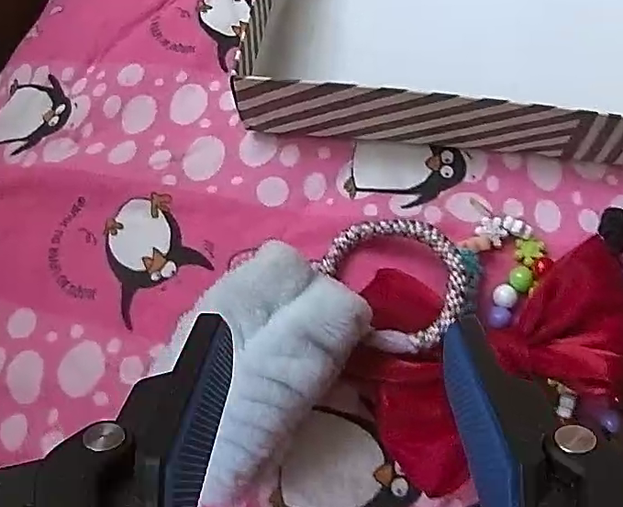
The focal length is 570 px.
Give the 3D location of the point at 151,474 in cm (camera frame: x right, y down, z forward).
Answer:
(-2.4, 3.3, 7.7)

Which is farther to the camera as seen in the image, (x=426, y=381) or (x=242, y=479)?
(x=426, y=381)

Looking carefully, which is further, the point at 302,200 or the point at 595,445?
the point at 302,200

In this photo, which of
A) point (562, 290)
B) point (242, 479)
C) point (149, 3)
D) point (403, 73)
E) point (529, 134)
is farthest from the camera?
point (149, 3)

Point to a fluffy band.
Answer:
(280, 358)

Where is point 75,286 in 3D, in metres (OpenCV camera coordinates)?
(-0.099, 0.015, 0.224)

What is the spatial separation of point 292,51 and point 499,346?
17.7 cm

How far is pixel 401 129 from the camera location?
23.4 cm

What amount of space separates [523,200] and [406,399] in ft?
0.343

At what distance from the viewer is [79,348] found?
0.211 metres

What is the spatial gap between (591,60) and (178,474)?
0.933ft

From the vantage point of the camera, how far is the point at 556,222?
0.226 meters

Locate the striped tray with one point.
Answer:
(417, 122)

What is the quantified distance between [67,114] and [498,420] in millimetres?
252

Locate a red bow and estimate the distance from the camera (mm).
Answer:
(561,333), 181 mm

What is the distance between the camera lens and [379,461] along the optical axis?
189 millimetres

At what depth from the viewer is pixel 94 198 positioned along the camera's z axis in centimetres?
24.3

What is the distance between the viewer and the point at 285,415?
162 millimetres

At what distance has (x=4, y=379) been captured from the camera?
0.670 ft

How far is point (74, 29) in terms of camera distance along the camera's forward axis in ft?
0.939
